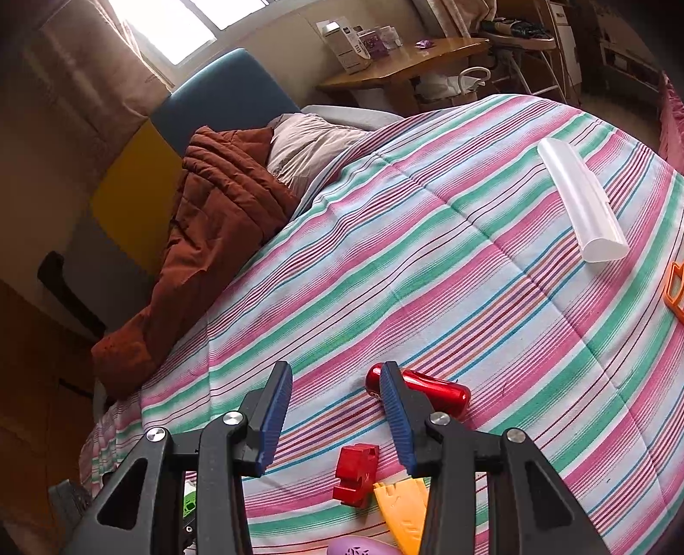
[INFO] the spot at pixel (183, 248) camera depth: 35.3cm.
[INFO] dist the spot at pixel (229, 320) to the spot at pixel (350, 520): 26.2cm.
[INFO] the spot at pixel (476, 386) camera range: 15.0cm.
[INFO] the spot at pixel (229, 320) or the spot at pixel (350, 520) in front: The spot at pixel (350, 520).
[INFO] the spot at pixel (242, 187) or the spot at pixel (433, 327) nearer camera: The spot at pixel (433, 327).
